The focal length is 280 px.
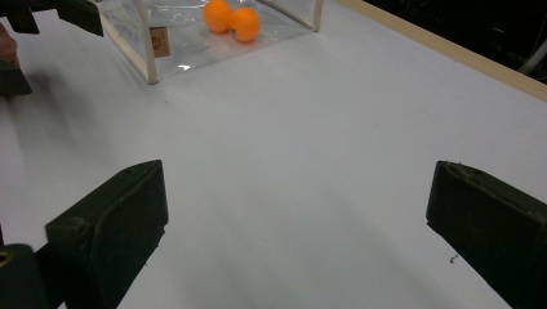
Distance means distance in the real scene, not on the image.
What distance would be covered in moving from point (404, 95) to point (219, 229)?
251 mm

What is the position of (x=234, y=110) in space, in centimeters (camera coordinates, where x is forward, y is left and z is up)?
(28.4, 3.9, 4.4)

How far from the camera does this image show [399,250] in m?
0.198

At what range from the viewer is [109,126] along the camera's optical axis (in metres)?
0.259

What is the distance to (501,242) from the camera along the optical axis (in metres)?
0.068

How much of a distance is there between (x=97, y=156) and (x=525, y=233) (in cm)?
26.9

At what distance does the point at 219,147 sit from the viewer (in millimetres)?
251

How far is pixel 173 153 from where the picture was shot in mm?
243

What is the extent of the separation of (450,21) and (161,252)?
1.975 metres

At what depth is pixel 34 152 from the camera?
23.4 cm

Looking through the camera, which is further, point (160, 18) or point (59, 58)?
point (160, 18)

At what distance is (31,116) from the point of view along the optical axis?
261 mm

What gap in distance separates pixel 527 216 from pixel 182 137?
0.241 meters

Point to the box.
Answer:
[138,52]

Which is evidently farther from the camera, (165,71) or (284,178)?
(165,71)

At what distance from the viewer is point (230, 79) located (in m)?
0.318

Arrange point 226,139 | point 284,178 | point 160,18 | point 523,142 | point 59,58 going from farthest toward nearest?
1. point 160,18
2. point 59,58
3. point 523,142
4. point 226,139
5. point 284,178

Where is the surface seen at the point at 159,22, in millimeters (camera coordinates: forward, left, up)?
(395, 161, 187)
